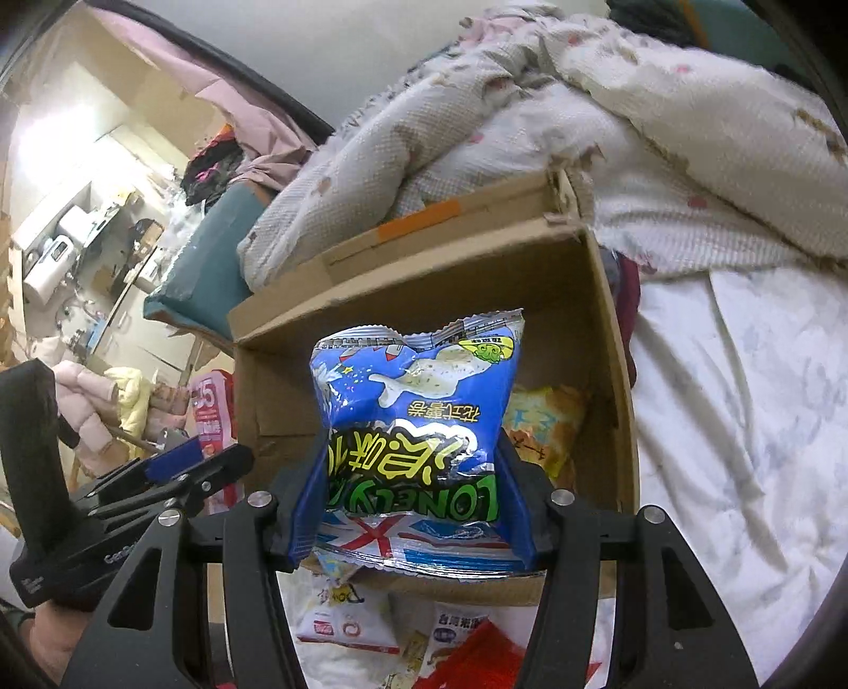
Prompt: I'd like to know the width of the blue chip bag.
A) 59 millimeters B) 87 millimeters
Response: A

